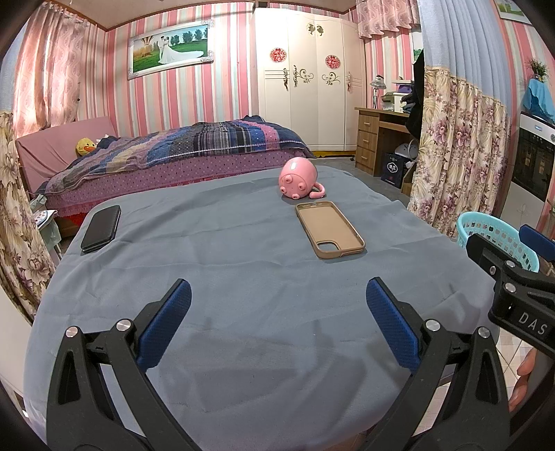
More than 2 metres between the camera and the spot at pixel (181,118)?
Yes
